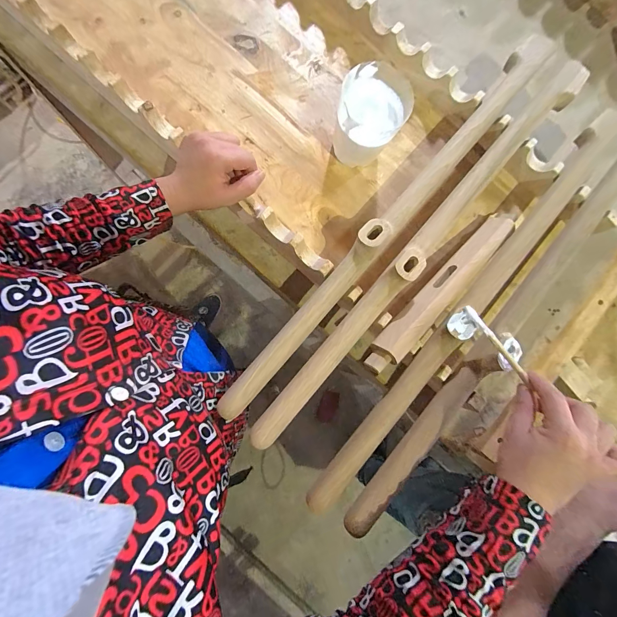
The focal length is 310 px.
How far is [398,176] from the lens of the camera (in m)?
0.47

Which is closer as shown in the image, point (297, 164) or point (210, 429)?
point (210, 429)

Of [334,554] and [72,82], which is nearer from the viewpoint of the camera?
[72,82]

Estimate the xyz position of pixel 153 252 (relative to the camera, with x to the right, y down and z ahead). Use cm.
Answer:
(-67.5, -24.6, 133.1)

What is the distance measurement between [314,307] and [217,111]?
1.059ft

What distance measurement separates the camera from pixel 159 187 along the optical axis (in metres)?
0.37

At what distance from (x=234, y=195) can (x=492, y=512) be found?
0.42 meters

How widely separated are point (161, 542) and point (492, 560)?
27.5 cm

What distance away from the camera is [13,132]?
1.24 m

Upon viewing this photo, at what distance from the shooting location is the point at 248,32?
0.47 m

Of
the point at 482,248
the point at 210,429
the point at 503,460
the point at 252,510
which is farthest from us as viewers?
the point at 252,510

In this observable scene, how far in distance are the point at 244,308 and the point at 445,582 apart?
1177 mm

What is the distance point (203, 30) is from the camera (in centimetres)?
45.3

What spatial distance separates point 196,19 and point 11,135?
52.52 inches

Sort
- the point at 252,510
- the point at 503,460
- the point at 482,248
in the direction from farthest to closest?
1. the point at 252,510
2. the point at 482,248
3. the point at 503,460

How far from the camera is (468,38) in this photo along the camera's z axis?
536 millimetres

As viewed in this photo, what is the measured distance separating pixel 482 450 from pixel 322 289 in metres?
0.36

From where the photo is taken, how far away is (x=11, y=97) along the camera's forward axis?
1.26 meters

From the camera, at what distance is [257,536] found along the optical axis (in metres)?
1.26

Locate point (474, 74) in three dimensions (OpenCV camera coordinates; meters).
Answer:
(0.278, -0.395, 0.536)

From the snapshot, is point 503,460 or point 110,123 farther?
point 110,123

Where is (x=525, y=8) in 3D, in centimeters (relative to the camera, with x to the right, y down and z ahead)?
(37.9, -52.7, 56.2)

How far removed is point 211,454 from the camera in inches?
10.45
